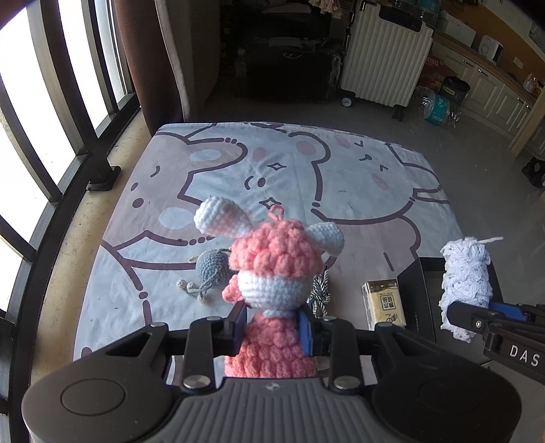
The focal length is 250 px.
How much distance separates the camera from the cartoon-bear bedsheet located at (283, 170)? I need it in centimeters.
=> 49
How much distance separates the camera from the yellow tissue pack located at (384, 303)? I need it in centimeters.
=> 34
How much distance separates the camera from the spot at pixel (364, 314)? I need it in centimeters.
=> 36
How much distance separates the camera from the pink crochet doll located at (276, 272)? I need it in centimeters.
=> 13
How much distance separates the camera from the spot at pixel (258, 327)? I need it in centimeters.
=> 14
How much distance separates the camera from the spot at pixel (336, 307)? I need it in centimeters.
=> 36
Give the depth of the spot at pixel (237, 166) relative to the camera. I need it in centimeters.
=> 49
What distance is the spot at pixel (243, 138) from the camera at? I need it in centimeters.
=> 54
